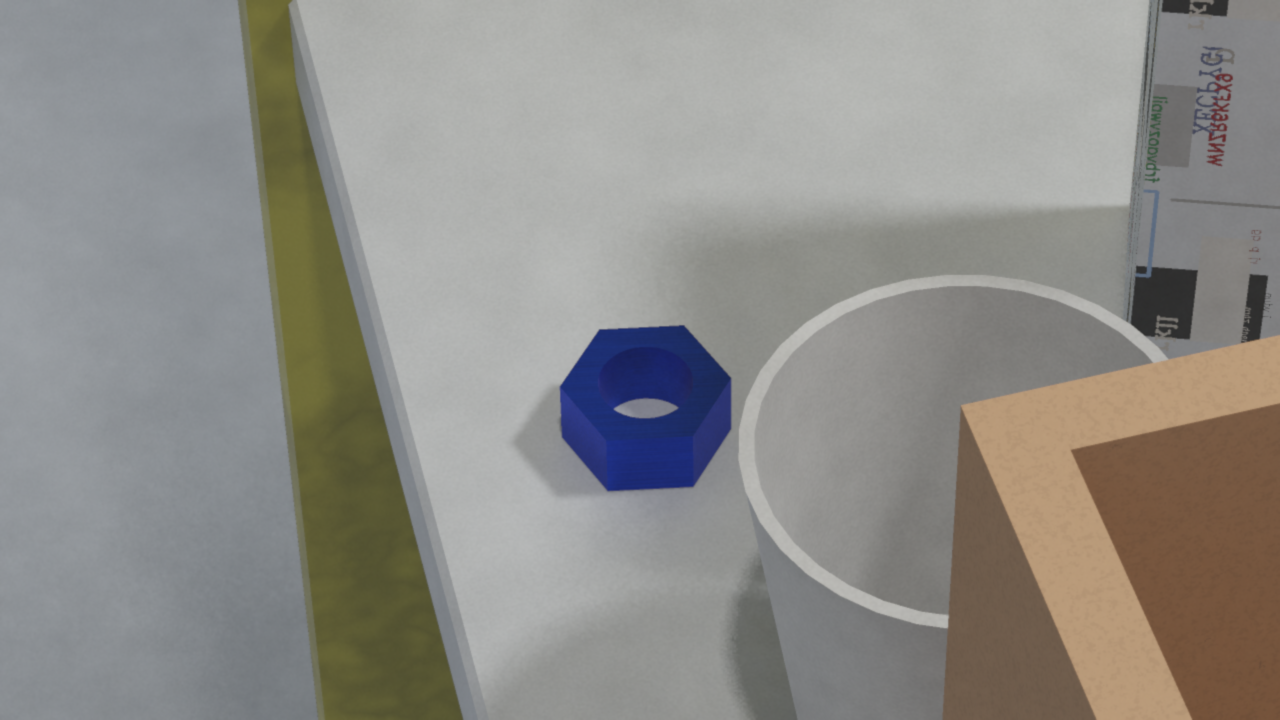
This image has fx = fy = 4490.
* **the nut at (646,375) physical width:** 3.6 centimeters
